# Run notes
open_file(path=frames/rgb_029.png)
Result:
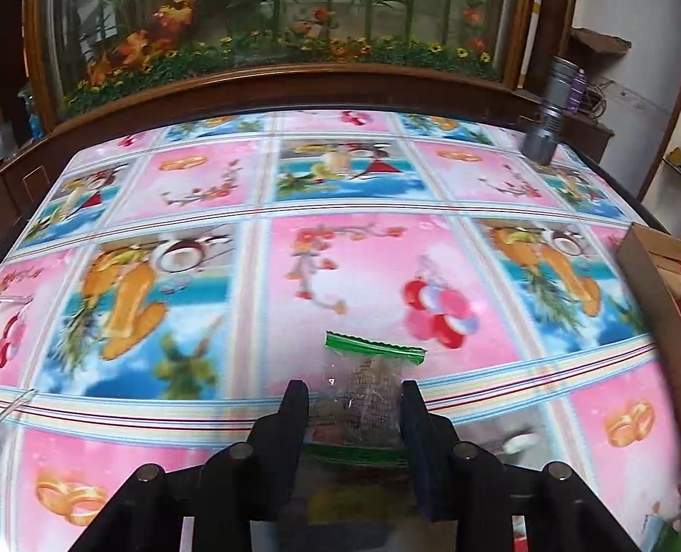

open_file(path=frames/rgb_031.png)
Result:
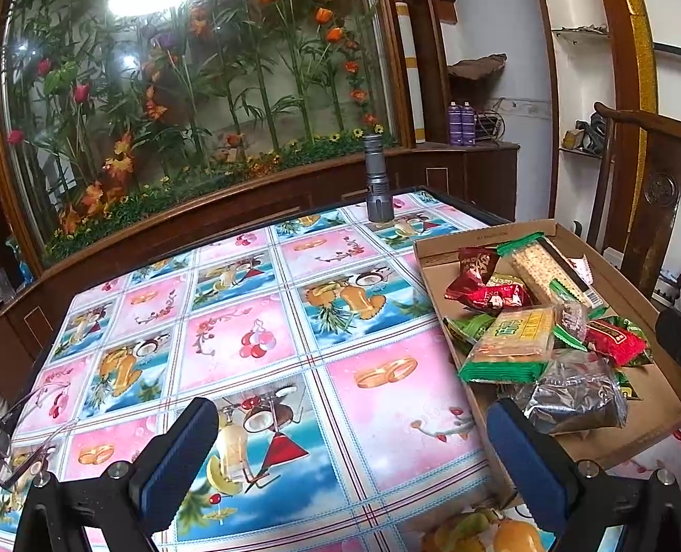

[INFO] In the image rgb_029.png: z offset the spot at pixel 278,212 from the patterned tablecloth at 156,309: 0.063 meters.
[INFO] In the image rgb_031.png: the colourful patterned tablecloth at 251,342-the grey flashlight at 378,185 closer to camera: The colourful patterned tablecloth.
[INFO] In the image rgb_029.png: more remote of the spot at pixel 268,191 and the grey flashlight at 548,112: The grey flashlight at 548,112.
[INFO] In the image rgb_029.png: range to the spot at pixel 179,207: 0.229 meters.
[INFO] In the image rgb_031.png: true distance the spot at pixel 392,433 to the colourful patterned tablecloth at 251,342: 0.179 meters.
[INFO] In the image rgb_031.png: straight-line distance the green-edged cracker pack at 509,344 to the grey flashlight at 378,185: 0.411 meters.
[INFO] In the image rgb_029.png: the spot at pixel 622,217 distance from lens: 0.280 meters.
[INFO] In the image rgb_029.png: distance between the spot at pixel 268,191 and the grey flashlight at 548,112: 0.352 meters.
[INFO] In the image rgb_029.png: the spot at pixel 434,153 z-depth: 0.315 meters.
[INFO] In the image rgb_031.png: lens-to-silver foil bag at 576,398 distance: 0.138 meters.
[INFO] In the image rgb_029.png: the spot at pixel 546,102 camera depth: 0.301 meters.
